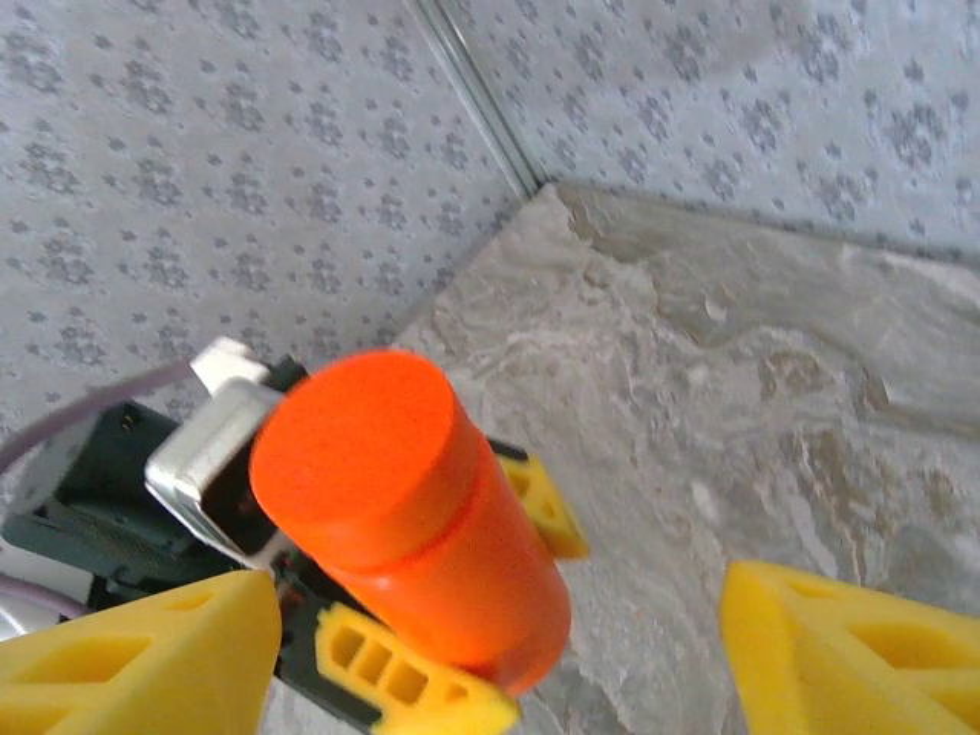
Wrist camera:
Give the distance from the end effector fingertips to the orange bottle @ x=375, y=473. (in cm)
Estimated at 4.3 cm.
